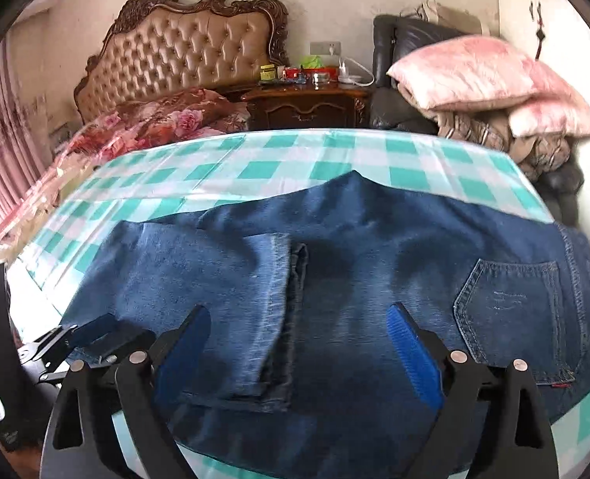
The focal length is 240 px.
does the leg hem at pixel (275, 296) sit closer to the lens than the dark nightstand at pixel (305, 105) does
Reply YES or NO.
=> YES
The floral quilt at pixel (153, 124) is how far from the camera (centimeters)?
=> Depth: 83.7 centimeters.
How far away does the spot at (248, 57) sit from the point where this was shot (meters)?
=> About 1.093 meters.
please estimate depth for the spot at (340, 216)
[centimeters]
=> Its depth is about 23.0 centimeters.
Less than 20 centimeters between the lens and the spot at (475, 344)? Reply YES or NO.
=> YES
